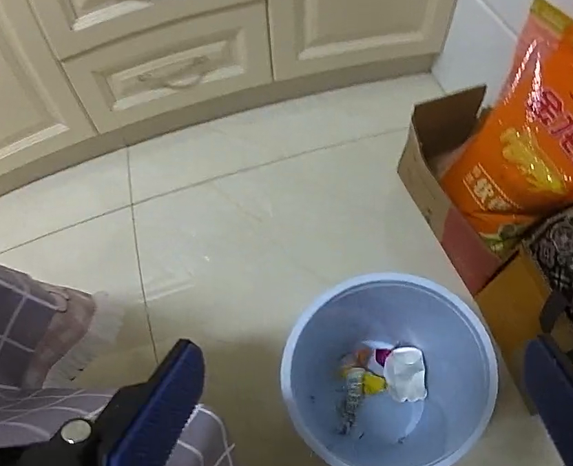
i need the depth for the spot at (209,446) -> 222mm
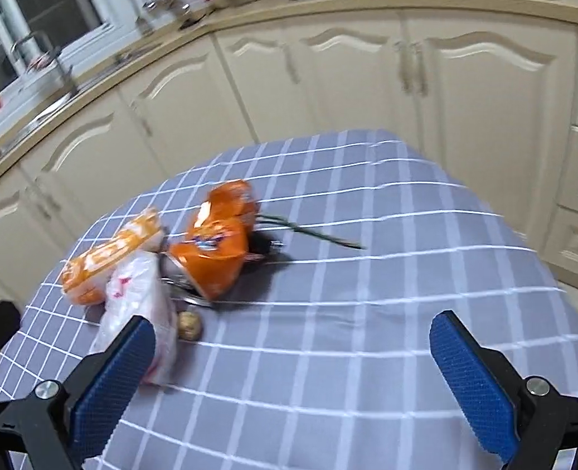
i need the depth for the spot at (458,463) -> 134mm
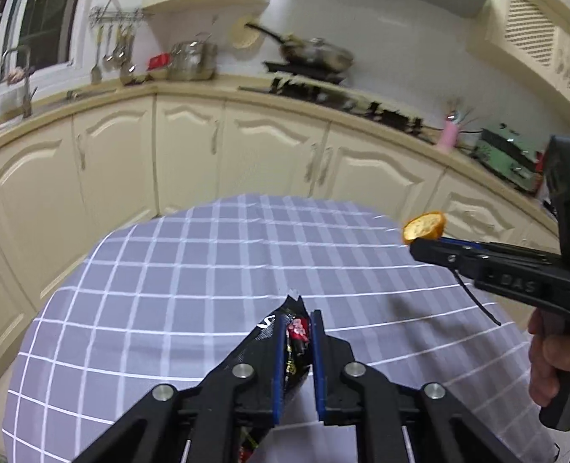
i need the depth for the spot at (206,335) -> 183mm
